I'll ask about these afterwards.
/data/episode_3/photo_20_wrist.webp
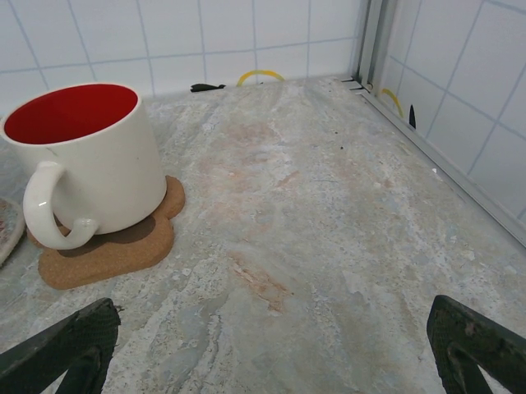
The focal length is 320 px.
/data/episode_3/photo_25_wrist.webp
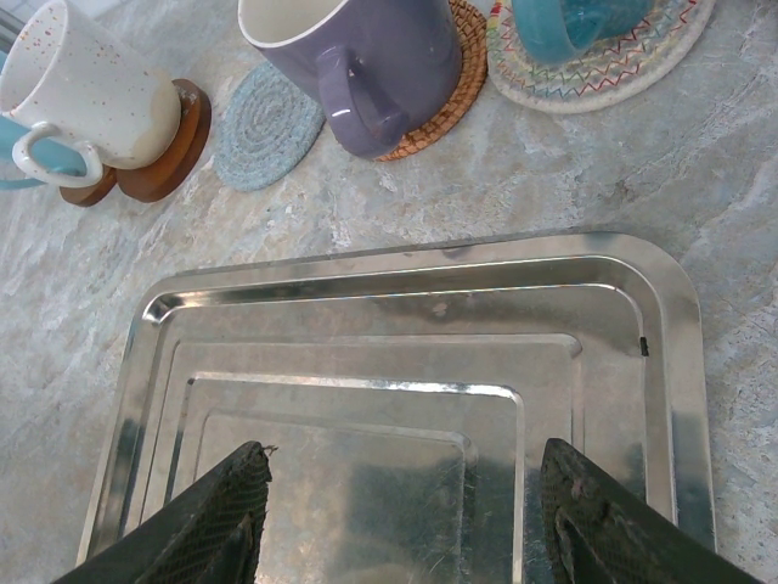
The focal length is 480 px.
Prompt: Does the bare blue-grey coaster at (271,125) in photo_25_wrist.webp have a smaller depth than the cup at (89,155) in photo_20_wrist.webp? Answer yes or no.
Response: no

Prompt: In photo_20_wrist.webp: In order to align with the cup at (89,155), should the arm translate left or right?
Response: left

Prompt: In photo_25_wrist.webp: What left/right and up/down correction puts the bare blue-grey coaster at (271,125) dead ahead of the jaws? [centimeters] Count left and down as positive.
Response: +9.0, -3.3

